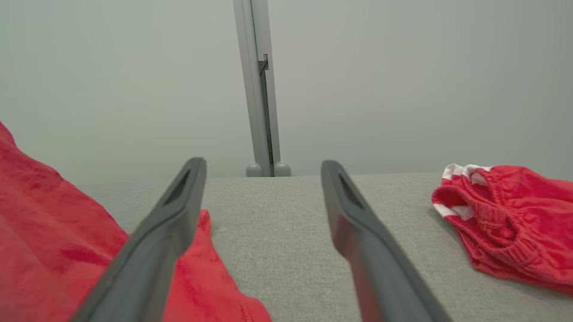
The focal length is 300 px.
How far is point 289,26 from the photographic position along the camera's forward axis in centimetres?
58.7

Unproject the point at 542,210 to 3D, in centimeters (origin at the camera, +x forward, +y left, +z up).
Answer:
(26.3, -22.1, -4.2)

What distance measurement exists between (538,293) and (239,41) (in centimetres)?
59.2

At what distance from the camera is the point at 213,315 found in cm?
20.8

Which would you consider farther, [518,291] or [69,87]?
[69,87]

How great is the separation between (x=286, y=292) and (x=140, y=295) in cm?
19.6

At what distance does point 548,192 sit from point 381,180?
0.557 ft

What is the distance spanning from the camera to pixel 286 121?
0.679 m

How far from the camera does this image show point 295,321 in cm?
21.5

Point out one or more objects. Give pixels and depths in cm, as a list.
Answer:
- red garment [539,233]: 24.7 cm

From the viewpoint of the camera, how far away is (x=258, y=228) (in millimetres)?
312

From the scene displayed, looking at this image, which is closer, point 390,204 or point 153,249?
point 153,249

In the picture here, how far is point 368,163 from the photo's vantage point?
0.711 m

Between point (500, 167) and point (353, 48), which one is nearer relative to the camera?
point (500, 167)

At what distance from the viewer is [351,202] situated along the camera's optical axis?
87 millimetres

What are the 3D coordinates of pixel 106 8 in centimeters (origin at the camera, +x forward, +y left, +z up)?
(59.1, 38.9, 33.1)

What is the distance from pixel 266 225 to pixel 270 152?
431 mm

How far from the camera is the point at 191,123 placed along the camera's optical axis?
0.696m
